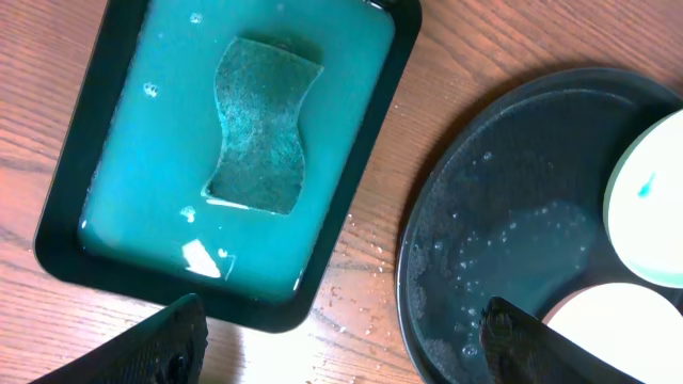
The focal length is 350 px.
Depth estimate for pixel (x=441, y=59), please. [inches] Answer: 11.4 inches
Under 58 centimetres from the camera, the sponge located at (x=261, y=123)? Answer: yes
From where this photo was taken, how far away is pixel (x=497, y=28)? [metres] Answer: 0.295 metres
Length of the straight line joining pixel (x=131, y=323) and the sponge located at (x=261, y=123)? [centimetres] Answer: 19.4 centimetres
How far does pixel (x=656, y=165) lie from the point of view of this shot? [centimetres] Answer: 33.5 centimetres
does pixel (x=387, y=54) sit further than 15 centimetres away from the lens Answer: yes
